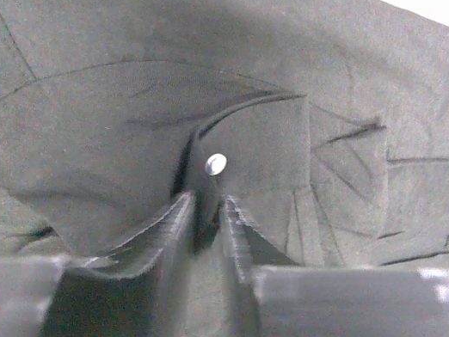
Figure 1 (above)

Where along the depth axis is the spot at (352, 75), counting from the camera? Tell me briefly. About 19.8 centimetres.
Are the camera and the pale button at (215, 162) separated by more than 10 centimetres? Yes.
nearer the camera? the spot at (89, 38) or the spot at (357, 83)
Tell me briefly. Looks like the spot at (89, 38).
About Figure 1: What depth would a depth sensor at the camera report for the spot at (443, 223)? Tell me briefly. It's about 29.0 centimetres away.
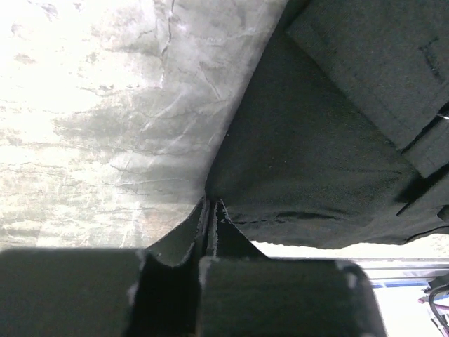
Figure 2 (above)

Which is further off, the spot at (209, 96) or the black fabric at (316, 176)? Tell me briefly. The black fabric at (316, 176) is more distant.
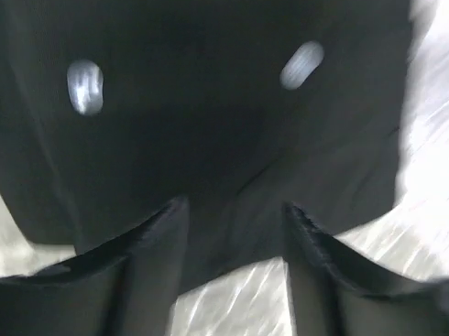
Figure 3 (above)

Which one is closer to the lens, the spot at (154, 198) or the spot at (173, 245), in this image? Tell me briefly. The spot at (173, 245).
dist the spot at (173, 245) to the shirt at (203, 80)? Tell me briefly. 8.3 centimetres
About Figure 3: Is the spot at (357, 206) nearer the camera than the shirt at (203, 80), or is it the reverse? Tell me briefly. The shirt at (203, 80) is nearer.
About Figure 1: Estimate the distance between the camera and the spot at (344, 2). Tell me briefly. Roughly 18.6 centimetres from the viewpoint.
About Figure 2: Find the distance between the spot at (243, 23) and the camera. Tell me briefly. Depth: 8.3 centimetres.
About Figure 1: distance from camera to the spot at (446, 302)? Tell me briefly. Roughly 3.2 centimetres.
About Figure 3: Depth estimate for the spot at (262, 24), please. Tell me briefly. Looks like 17.1 centimetres.
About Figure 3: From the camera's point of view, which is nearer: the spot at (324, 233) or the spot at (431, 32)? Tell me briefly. Closer: the spot at (324, 233)
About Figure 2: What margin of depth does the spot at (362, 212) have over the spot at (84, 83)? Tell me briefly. by 8.4 centimetres
